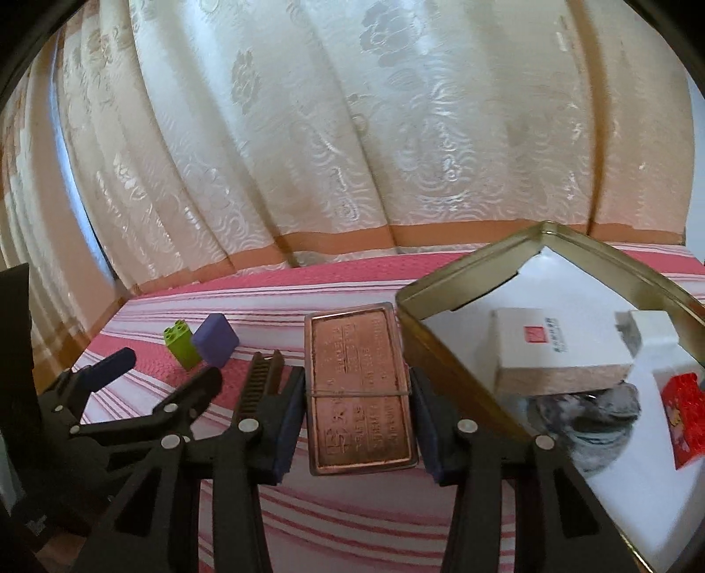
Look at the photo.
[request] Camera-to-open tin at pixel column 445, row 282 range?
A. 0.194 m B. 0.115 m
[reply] A. 0.194 m
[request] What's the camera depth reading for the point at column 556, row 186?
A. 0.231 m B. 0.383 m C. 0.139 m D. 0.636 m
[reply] A. 0.231 m
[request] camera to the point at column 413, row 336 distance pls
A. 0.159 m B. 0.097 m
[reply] A. 0.159 m
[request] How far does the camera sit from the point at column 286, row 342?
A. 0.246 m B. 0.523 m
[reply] A. 0.246 m
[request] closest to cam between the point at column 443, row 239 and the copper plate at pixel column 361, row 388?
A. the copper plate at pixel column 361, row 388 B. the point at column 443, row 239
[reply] A. the copper plate at pixel column 361, row 388
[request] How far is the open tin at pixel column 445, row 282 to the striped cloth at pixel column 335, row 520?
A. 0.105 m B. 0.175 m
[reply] B. 0.175 m
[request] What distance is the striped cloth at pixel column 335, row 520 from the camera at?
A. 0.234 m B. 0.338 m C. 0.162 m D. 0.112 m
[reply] D. 0.112 m
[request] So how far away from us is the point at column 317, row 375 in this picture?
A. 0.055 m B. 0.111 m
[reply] B. 0.111 m
